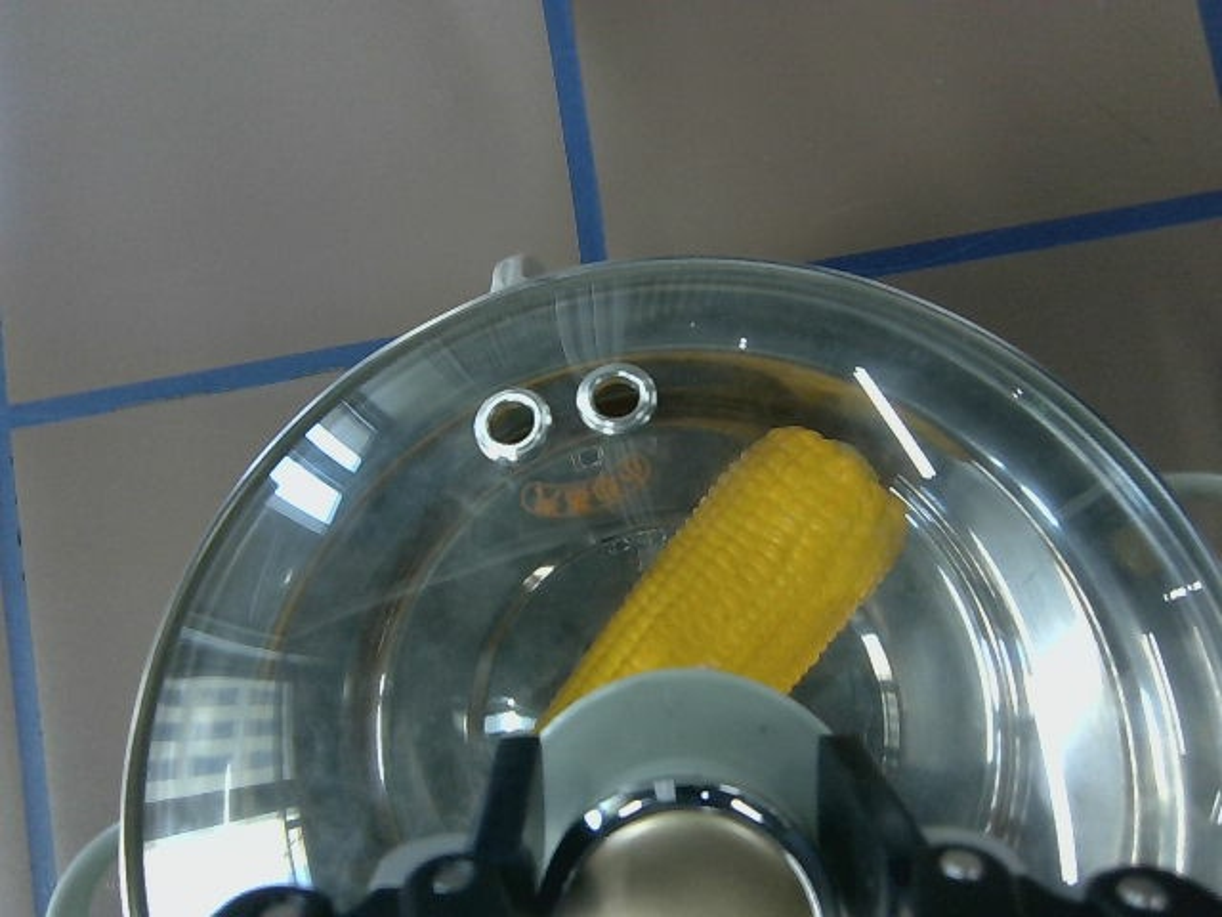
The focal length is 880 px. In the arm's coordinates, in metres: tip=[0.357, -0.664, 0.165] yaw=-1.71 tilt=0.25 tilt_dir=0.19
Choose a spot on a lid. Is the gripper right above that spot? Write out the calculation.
Lid: at (401, 581)
Spot straight below the gripper: (682, 784)
Error right in the picture ≈ -0.076 m
Error up in the picture ≈ 0.038 m
Picture right, in the arm's axes = (cos(yaw), sin(yaw)) = (cos(-1.71), sin(-1.71)) = (-0.139, -0.990)
Picture up, in the arm's axes = (-sin(yaw), cos(yaw)) = (0.990, -0.139)
Move = error right × picture right + error up × picture up = -0.076 × (-0.139, -0.990) + 0.038 × (0.990, -0.139) = (0.048, 0.070) m
Target = tip + move = (0.357, -0.664) + (0.048, 0.070) = (0.405, -0.594) m
Distance to move = √(0.048² + 0.070²) = 0.085 m
Lined up (within 0.02 m)? 0.085 ≥ 0.02, so no
